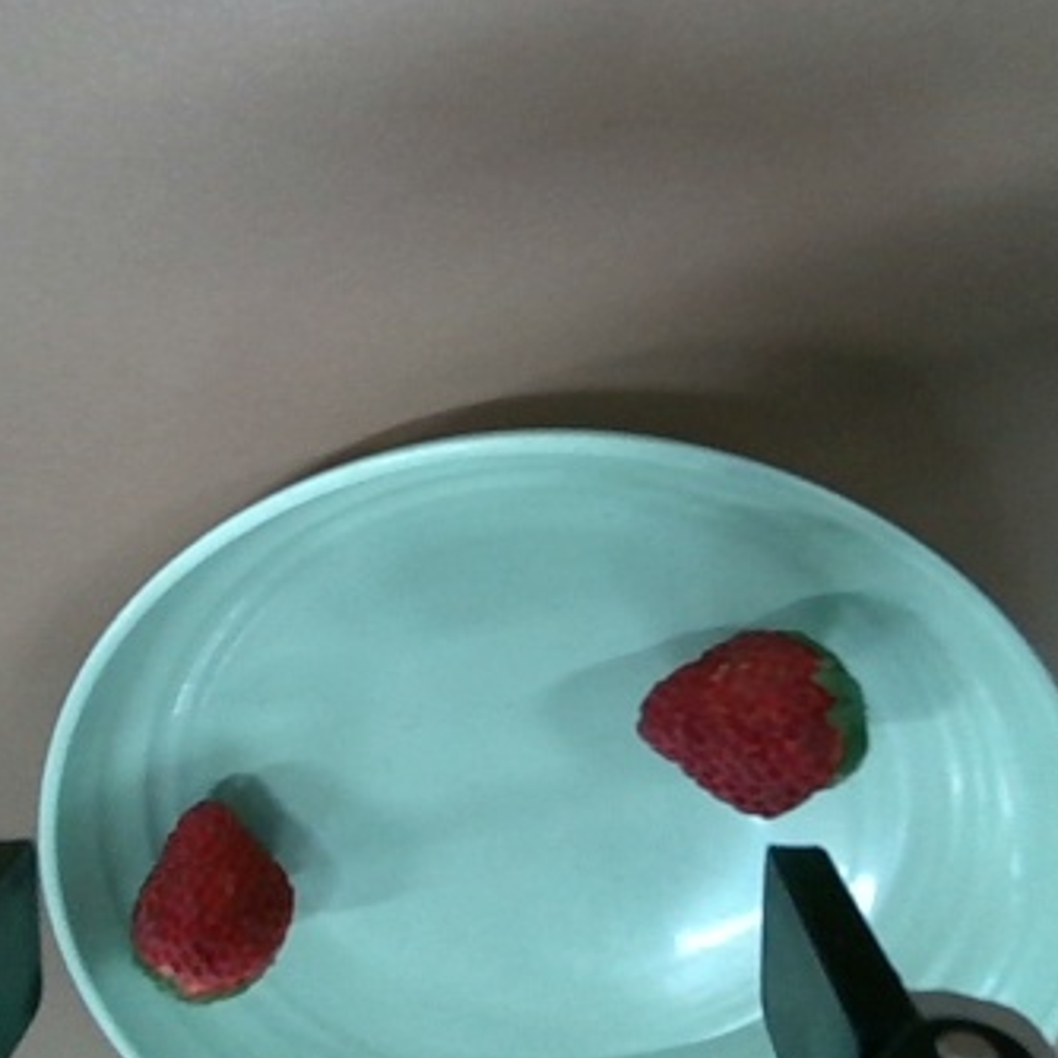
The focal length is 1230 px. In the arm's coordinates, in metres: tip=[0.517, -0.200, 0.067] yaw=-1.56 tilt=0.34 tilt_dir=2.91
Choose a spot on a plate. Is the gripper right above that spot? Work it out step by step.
Plate: pixel (413, 587)
Where the gripper would land: (456, 584)
Gap right in the picture: about -0.009 m
Gap up in the picture: about -0.001 m
Picture right, in the arm's axes = (cos(yaw), sin(yaw)) = (cos(-1.56), sin(-1.56)) = (0.011, -1.000)
Picture up, in the arm's axes = (-sin(yaw), cos(yaw)) = (1.000, 0.011)
Move = gap right * picture right + gap up * picture up = -0.009 * (0.011, -1.000) + (-0.001) * (1.000, 0.011) = (-0.001, 0.009) m
New position = tip + move = (0.517, -0.200) + (-0.001, 0.009) = (0.516, -0.191) m
Distance to move = sqrt((-0.001)^2 + 0.009^2) = 0.009 m
Lined up (within 0.02 m)? 0.009 < 0.02, so yes
